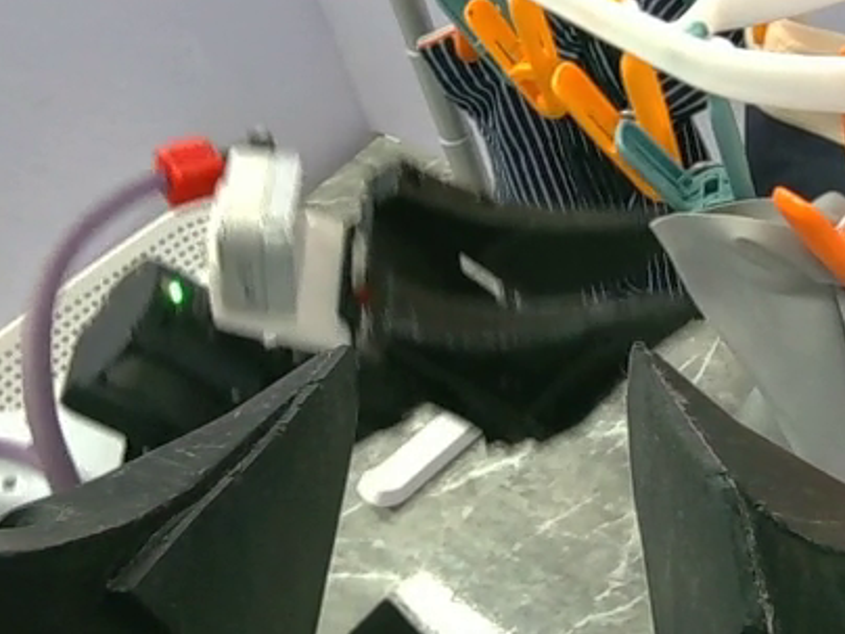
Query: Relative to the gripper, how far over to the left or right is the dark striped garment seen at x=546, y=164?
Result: right 0.8 in
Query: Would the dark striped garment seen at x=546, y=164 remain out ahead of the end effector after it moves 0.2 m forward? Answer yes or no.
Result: yes
